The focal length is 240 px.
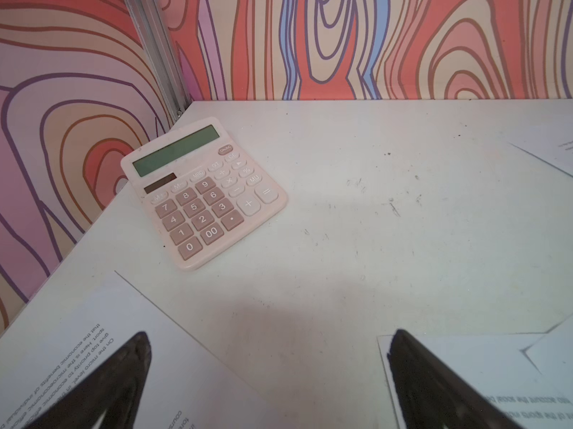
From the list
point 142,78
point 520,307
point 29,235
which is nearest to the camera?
point 520,307

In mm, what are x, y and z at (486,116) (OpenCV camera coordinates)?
(253, -117, 327)

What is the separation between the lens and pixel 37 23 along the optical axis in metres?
0.219

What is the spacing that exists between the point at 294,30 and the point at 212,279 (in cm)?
37.2

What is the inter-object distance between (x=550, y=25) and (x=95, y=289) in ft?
1.947

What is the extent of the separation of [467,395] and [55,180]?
0.358m

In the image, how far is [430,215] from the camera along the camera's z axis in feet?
0.758

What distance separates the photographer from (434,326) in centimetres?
17.1

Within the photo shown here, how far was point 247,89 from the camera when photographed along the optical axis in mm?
443

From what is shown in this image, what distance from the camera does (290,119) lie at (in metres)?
0.360

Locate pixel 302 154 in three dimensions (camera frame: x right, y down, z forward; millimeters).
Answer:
(19, -70, 302)

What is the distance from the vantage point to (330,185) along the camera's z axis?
0.264 m

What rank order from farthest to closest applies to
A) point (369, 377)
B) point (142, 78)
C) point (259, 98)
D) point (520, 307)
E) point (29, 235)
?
point (259, 98), point (142, 78), point (29, 235), point (520, 307), point (369, 377)

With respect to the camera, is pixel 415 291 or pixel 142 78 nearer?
pixel 415 291

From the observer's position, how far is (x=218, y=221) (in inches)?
8.66

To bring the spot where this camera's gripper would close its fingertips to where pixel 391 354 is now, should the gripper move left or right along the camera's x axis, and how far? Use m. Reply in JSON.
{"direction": "right", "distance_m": 0.049}

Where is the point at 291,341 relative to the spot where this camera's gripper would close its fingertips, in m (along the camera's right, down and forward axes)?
(0.011, 0.032, 0.074)

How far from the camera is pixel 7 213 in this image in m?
0.207

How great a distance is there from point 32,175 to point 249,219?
0.228m

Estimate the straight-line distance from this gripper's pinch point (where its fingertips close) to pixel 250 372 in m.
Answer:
0.080

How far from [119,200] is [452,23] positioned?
1.591 ft

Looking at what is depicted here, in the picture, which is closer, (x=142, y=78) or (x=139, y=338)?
(x=139, y=338)

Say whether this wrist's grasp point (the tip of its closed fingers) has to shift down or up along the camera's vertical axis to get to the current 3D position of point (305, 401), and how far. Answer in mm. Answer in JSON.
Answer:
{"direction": "down", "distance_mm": 55}

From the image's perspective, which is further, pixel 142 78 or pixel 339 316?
pixel 142 78

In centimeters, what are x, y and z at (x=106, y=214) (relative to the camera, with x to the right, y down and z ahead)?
(-20.4, 0.0, 25.7)

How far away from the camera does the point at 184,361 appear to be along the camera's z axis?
0.162m

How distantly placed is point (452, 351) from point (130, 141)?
0.416m
